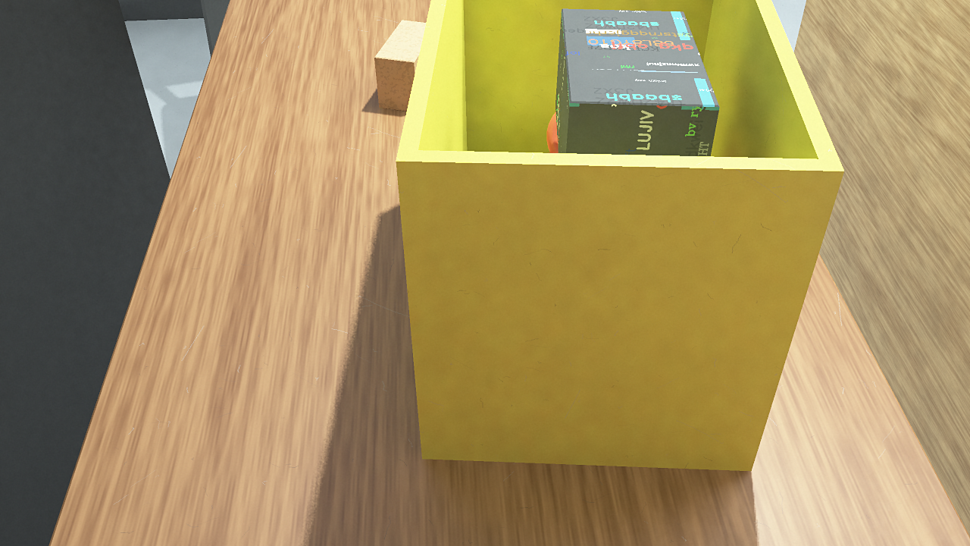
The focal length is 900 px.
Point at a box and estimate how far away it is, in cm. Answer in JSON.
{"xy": [398, 65], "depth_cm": 82.6}
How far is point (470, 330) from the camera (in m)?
0.479
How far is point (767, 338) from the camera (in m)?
0.472
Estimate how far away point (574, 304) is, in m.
0.463
